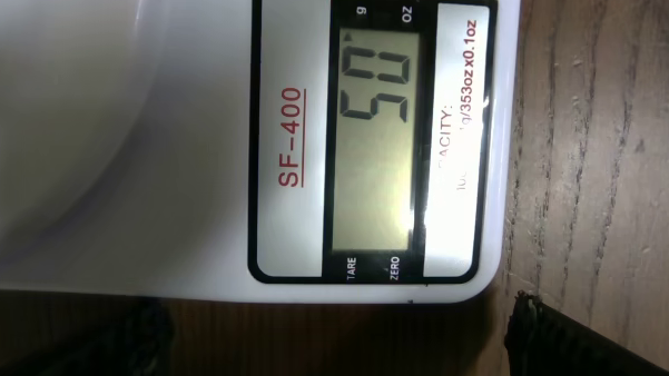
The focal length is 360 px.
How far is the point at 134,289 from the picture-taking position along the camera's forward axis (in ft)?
0.29

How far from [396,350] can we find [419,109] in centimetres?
6.9

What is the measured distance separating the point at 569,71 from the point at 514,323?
0.07m

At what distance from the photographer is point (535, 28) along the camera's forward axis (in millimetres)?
97

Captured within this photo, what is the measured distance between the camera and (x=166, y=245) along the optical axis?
8.8 cm

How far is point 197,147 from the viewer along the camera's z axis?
0.283 ft

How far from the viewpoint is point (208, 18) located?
84mm

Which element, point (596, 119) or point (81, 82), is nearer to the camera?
point (81, 82)

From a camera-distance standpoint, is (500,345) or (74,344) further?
(500,345)

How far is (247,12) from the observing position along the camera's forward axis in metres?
0.08

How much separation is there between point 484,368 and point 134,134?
114mm

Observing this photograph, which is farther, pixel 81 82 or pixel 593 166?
pixel 593 166

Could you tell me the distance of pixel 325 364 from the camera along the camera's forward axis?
106mm

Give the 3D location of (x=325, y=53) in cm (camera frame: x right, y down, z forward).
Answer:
(-0.2, -3.1, 8.5)

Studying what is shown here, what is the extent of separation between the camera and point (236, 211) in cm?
8.8

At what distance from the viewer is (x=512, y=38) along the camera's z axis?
0.09 meters

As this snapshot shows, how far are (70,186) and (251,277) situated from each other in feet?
0.15

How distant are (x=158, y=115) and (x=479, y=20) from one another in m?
0.08

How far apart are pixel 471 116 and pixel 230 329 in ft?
0.29

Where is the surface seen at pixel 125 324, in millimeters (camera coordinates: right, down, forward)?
(-47, 30, 81)

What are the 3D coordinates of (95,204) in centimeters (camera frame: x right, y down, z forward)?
(-5.7, 0.4, 8.7)
